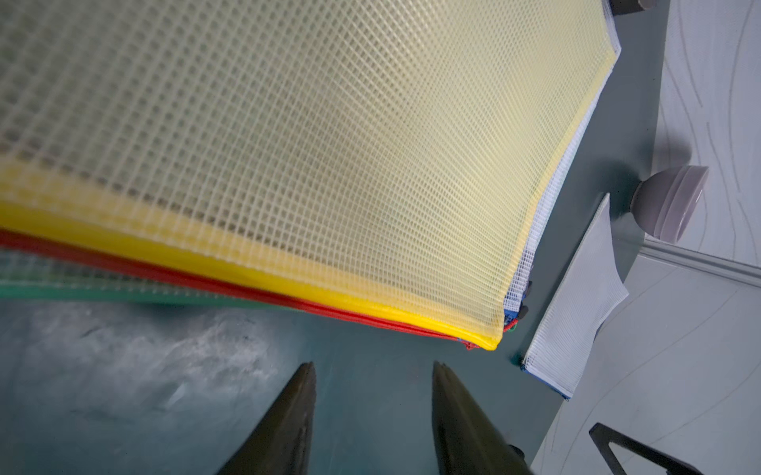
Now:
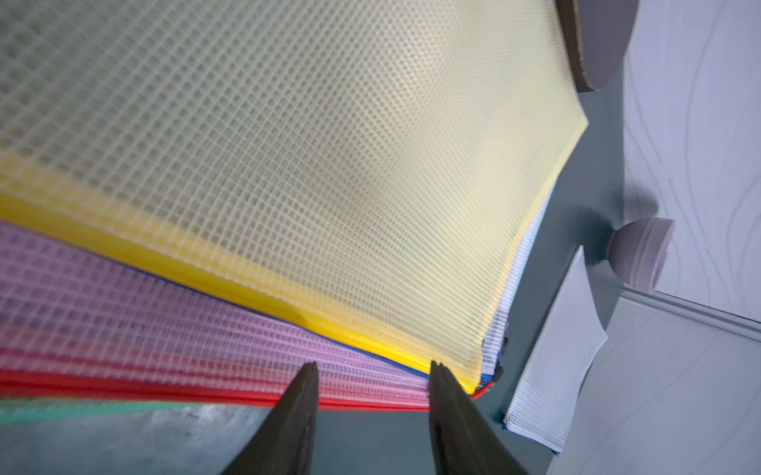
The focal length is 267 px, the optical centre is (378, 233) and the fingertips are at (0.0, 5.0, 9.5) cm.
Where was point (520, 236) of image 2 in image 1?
[541, 190]
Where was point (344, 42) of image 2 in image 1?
out of view
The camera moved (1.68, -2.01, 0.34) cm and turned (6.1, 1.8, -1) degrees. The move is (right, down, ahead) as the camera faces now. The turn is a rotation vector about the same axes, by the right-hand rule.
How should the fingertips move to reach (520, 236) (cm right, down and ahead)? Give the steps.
Same point in image 1: (541, 190)
Lens distortion: small, but non-square pixels can throw off triangulation
Estimated depth ≈ 21.0 cm
Right of the camera = (x - centre x) * depth / focal length = (520 - 378) * 21.0 / 267 = 11.2 cm
Down from the camera = (y - centre y) * depth / focal length = (236 - 233) * 21.0 / 267 = 0.2 cm
Offset = (right, down, depth) - fingertips = (11.2, 0.2, 21.0) - (0.0, 5.0, 9.5) = (11.2, -4.8, 11.5) cm
Between the fingers? no
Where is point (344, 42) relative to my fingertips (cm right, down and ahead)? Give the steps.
Same point in image 1: out of view, so can't triangulate
Estimated depth ≈ 9.7 cm
Right of the camera ≈ -1.2 cm
Down from the camera ≈ -6.5 cm
Offset = (right, down, depth) - fingertips = (-1.2, -6.5, 9.7) - (0.0, 5.0, 9.5) = (-1.2, -11.5, 0.2) cm
Between the fingers? no
